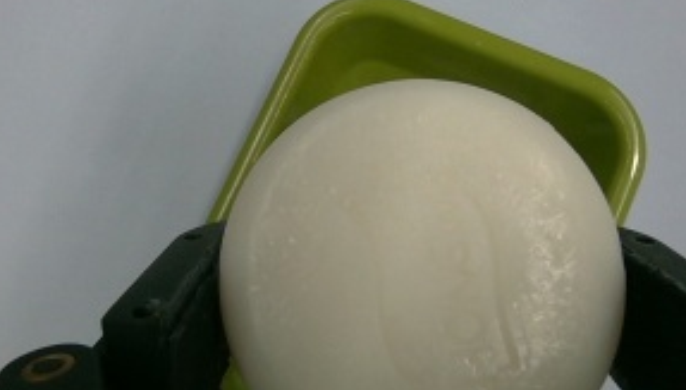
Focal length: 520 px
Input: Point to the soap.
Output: x=421, y=283
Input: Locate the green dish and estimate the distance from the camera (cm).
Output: x=589, y=116, 13.3 centimeters
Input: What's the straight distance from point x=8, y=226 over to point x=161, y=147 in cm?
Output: approximately 5.7 centimeters
